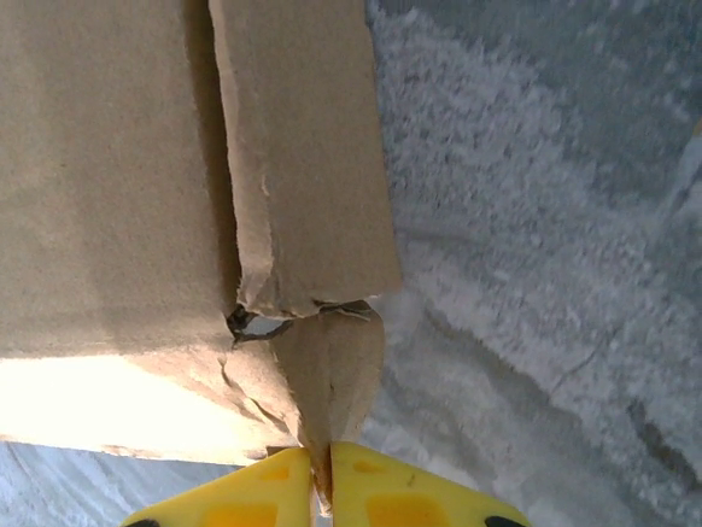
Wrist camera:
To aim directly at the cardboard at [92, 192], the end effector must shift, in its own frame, up.
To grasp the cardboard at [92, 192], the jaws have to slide left.
